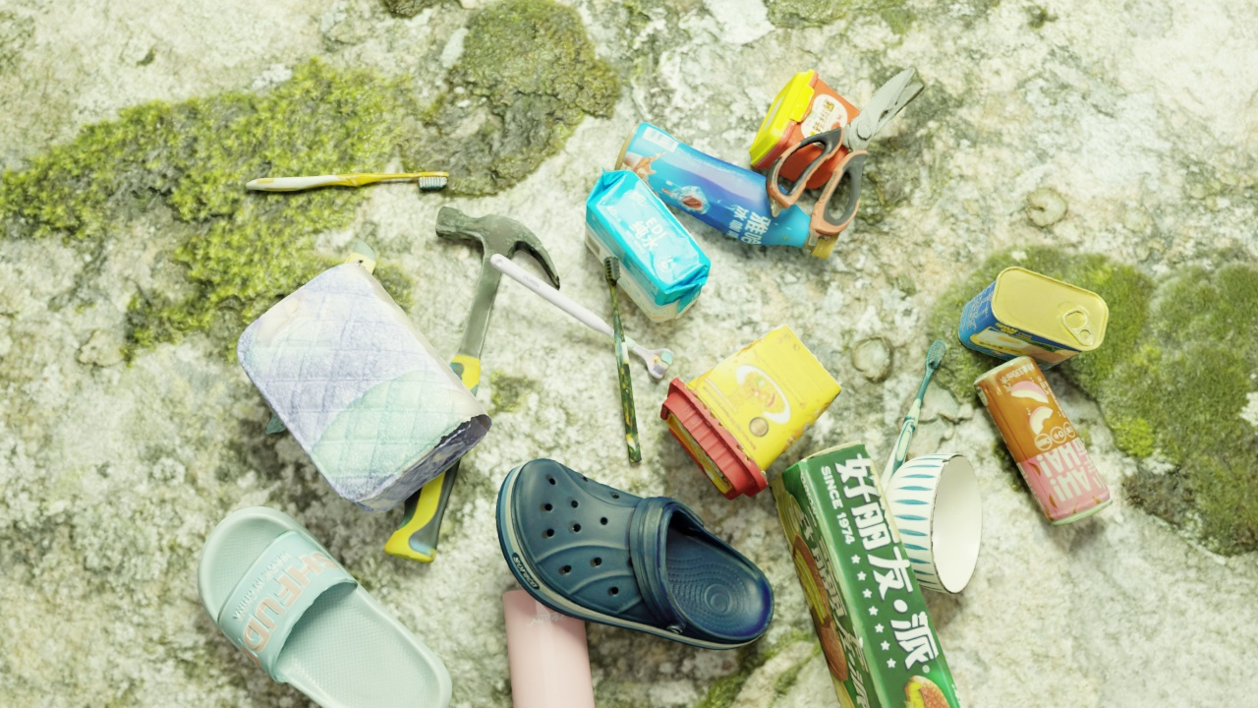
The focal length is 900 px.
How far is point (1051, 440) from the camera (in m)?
0.781
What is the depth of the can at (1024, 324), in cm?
82.7
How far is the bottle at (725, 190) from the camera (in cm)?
85.7
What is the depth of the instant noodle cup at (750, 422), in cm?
77.0
